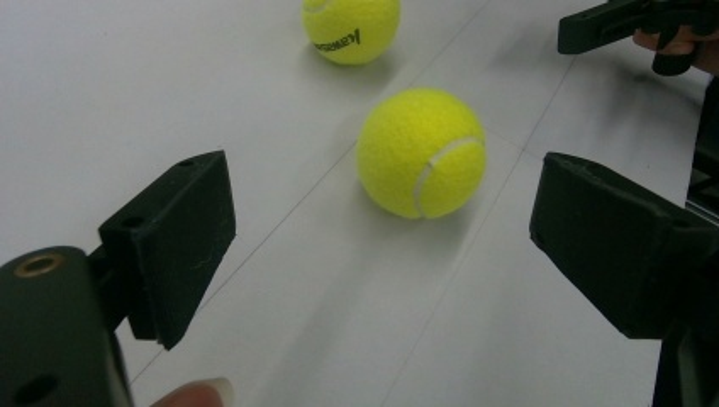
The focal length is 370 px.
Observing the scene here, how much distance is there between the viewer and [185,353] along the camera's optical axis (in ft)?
0.524

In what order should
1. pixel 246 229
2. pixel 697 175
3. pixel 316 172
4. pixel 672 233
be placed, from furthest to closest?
pixel 697 175 > pixel 316 172 > pixel 246 229 > pixel 672 233

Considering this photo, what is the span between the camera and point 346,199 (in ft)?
0.698

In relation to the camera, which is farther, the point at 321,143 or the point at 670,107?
the point at 670,107

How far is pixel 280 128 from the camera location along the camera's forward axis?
232 millimetres

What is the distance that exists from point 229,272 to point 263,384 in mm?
54

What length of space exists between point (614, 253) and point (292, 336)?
136mm

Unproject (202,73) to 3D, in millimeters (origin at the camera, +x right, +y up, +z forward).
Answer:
(-105, 87, 246)

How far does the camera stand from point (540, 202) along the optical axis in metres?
0.097

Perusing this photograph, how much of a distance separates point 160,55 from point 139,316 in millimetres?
237

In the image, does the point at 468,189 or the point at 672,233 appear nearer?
the point at 672,233

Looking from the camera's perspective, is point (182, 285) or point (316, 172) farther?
point (316, 172)

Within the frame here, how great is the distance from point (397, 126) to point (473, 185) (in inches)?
1.87

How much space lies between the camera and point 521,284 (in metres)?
0.202

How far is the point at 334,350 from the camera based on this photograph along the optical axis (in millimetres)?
170

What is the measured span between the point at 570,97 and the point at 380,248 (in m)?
0.212

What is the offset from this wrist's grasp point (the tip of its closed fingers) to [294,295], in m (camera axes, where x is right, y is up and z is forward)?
(-0.037, -0.050, 0.072)

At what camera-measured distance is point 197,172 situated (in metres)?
0.084

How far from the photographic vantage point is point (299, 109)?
0.243m

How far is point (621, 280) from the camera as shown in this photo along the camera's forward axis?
7.4 cm

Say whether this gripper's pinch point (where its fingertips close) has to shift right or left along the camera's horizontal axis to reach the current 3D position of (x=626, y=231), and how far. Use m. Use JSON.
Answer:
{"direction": "right", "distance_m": 0.048}

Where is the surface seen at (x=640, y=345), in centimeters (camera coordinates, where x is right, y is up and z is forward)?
(14.9, -7.5, 19.3)

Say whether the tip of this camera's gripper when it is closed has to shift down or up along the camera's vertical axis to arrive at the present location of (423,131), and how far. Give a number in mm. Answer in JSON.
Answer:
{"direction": "up", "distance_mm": 28}

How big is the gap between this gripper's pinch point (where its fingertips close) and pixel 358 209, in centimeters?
10.3

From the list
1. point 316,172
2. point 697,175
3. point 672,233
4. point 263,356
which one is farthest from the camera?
point 697,175

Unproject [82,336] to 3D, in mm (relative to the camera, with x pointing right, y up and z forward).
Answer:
(-39, -19, 51)

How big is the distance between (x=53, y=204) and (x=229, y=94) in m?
0.115
